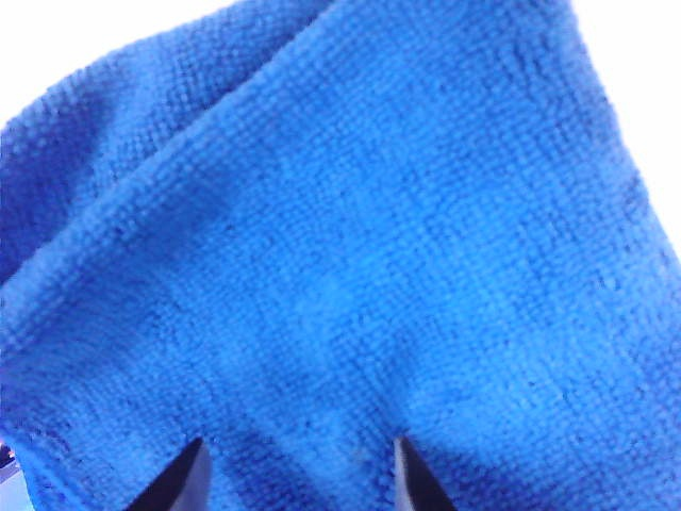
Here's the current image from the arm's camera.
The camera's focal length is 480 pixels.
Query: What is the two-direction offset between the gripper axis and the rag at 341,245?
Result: It's 0.7 cm to the right and 3.0 cm up in the gripper's frame.
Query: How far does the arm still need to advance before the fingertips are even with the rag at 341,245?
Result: Still 2.6 cm.
